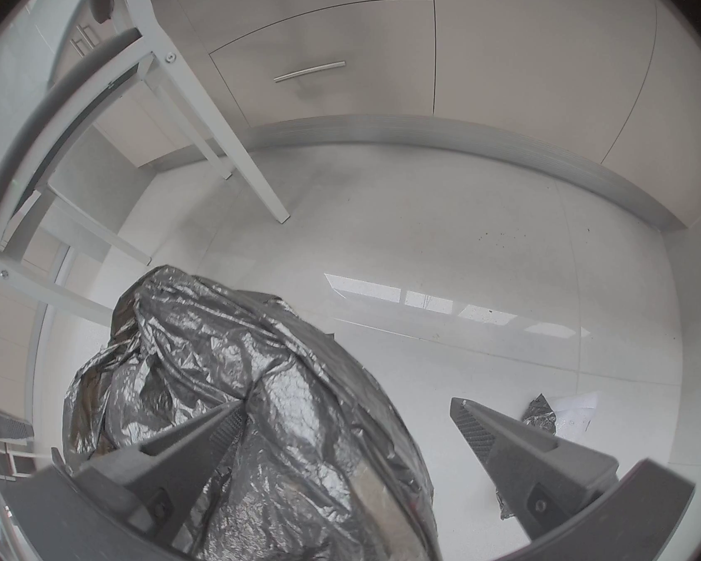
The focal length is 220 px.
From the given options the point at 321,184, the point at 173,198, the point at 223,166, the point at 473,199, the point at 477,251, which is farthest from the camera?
the point at 173,198

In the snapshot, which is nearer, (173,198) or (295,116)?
(295,116)

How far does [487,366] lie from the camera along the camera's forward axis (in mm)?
273

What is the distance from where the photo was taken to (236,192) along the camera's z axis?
539mm

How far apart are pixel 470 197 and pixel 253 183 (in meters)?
0.42

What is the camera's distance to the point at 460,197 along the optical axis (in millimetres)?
399

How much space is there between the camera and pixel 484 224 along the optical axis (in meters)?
0.37

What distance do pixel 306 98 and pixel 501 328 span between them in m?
0.58

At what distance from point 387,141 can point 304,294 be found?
0.43 m

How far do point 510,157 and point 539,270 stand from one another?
0.957 feet

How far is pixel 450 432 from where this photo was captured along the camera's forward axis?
9.67 inches

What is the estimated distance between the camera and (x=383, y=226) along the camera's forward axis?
40.1 cm

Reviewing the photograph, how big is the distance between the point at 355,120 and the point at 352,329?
0.46m

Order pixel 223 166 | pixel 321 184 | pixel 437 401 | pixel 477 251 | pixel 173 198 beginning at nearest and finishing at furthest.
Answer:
pixel 437 401
pixel 477 251
pixel 321 184
pixel 223 166
pixel 173 198

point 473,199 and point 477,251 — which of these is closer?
point 477,251

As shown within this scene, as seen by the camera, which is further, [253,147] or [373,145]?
[253,147]

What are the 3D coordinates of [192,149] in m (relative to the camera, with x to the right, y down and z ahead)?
(-0.592, -0.511, 0.632)

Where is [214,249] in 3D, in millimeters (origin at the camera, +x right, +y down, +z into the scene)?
(-327, -79, 467)

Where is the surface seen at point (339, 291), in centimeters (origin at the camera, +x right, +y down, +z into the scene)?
(-1.8, 1.9, 36.3)

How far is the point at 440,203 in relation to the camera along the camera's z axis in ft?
1.32

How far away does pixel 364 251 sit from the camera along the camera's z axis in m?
0.39

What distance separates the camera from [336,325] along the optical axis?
0.34 m

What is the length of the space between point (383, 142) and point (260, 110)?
316 mm
